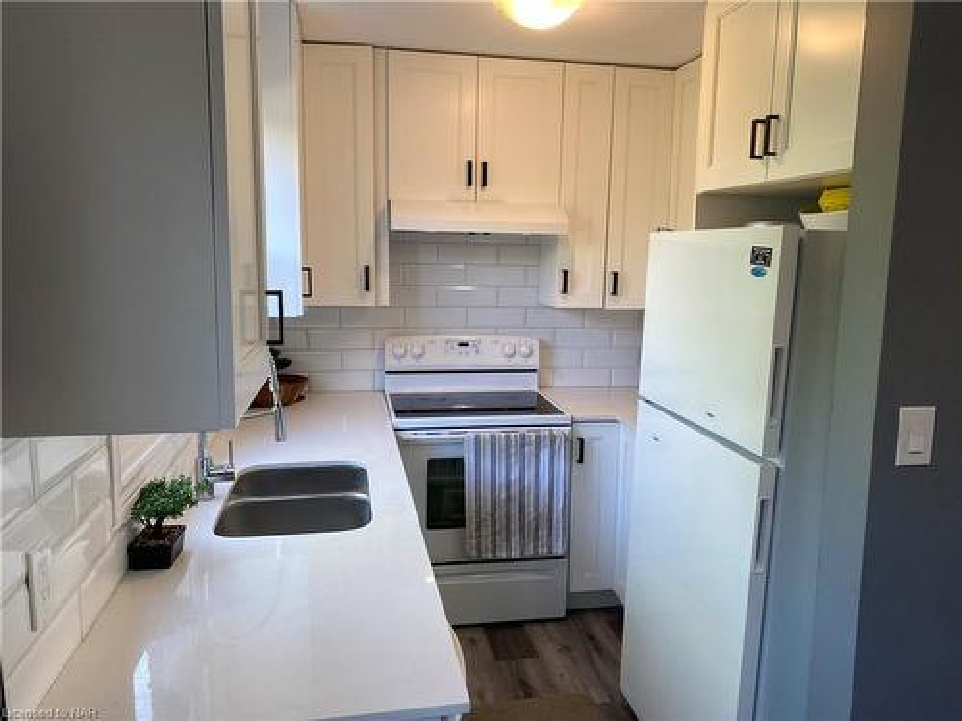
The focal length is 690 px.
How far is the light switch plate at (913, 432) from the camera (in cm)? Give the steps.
Endpoints: (917, 405), (912, 466)
Real size: about 12.1 cm
Apparent size = sqrt((917 - 912)^2 + (466 - 405)^2) = 61 px
Distance from the camera = focal length * real size / apparent size = 690 * 12.1 / 61 = 136.9 cm
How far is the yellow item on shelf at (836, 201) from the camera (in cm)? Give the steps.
Endpoints: (817, 199), (852, 199)
Real size: about 8.5 cm
Apparent size = 852 - 817 = 35 px
Distance from the camera = focal length * real size / apparent size = 690 * 8.5 / 35 = 167.6 cm
